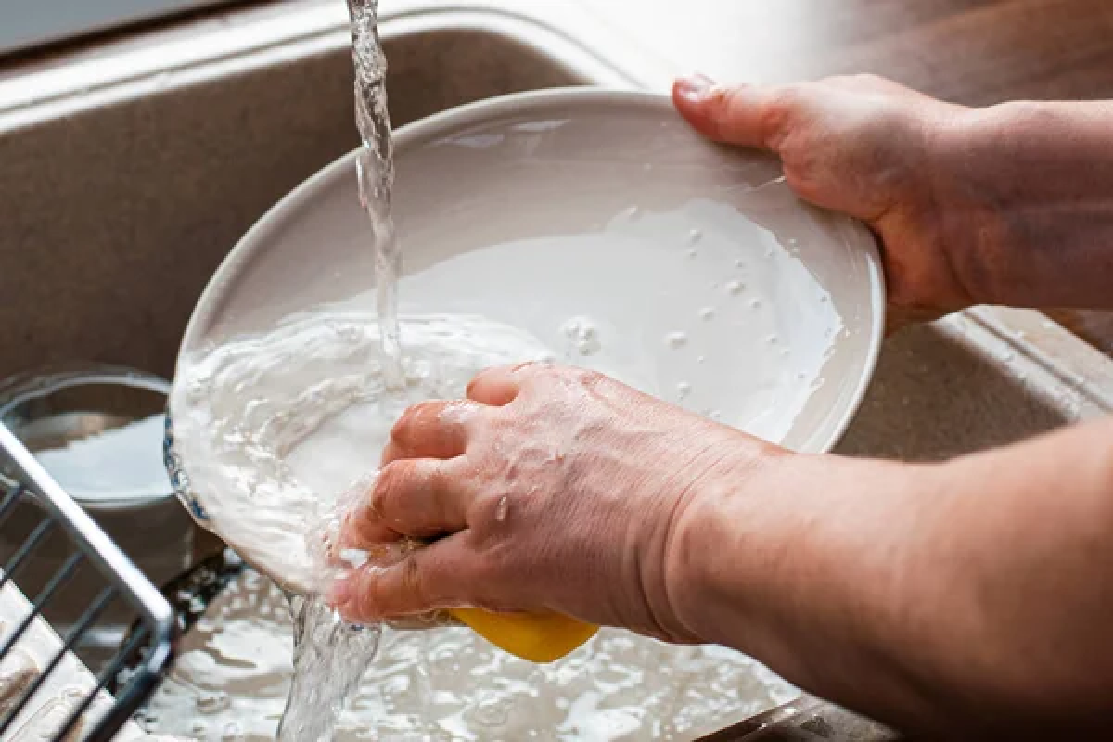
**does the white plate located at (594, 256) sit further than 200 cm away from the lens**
No

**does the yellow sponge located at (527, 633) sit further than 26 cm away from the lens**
Yes

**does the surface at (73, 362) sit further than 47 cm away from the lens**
Yes

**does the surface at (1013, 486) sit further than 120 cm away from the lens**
No

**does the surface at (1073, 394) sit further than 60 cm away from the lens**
Yes

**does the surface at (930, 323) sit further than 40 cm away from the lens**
Yes

